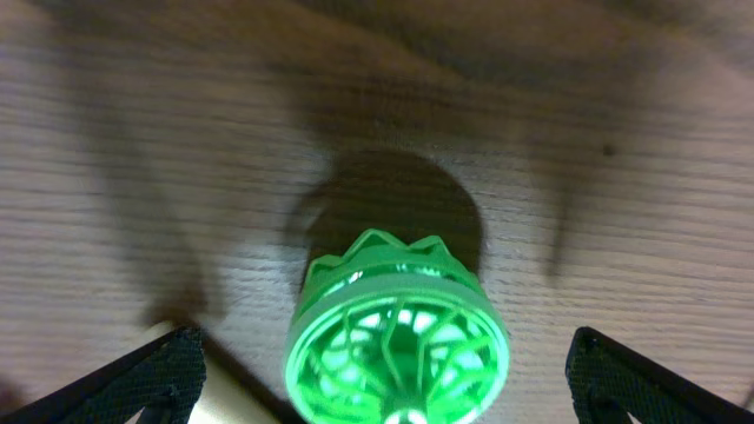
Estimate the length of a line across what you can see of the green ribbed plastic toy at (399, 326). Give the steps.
Physical size ≈ 4.4 cm
Opposite edges: (291, 326), (503, 326)
Apparent size = 503 - 291 = 212 px
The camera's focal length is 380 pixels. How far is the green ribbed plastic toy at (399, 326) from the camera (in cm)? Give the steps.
Distance = focal length · physical size / apparent size = 380 · 4.4 / 212 = 7.9 cm
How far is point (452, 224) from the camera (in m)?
0.096
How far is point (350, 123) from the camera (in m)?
0.083
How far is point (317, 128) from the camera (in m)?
0.083
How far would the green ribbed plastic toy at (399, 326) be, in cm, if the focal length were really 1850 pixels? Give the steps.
Distance = focal length · physical size / apparent size = 1850 · 4.4 / 212 = 38.4 cm
